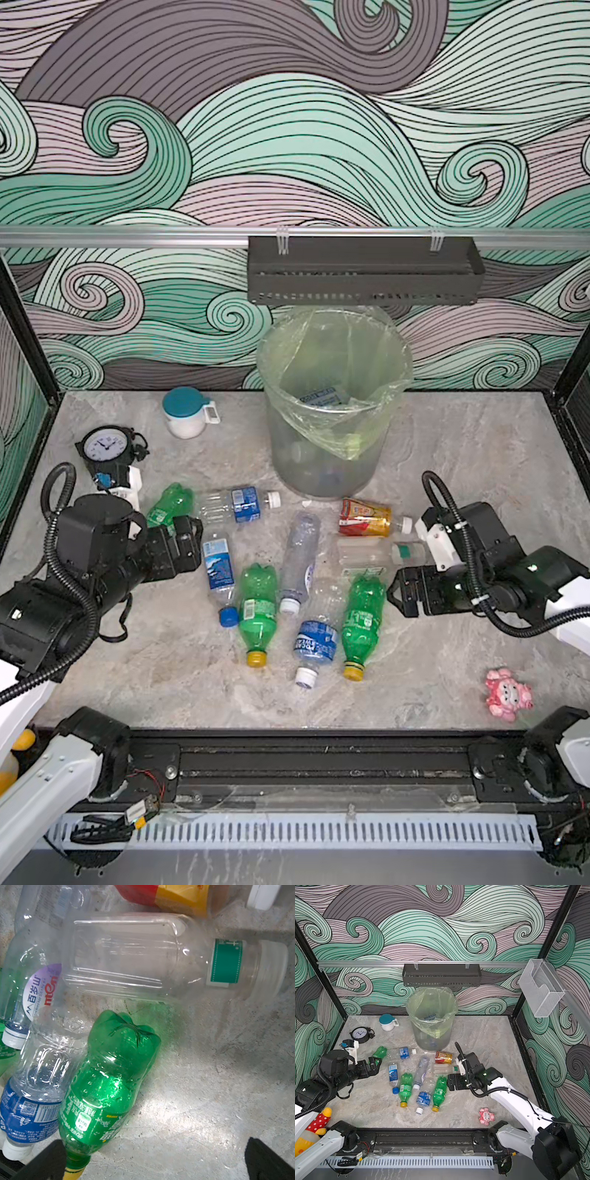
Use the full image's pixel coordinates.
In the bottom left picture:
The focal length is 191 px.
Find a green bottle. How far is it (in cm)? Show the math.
Pixel: (111, 1085)
Opposite edges: (70, 1085), (128, 1113)
Apparent size = sqrt((128 - 70)^2 + (1113 - 1085)^2) = 64 px
Actual size: about 5.4 cm
Distance = focal length * actual size / apparent size = 191 * 5.4 / 64 = 16.1 cm
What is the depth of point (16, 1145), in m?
0.200
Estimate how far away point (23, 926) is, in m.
0.173
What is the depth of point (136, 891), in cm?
15.6
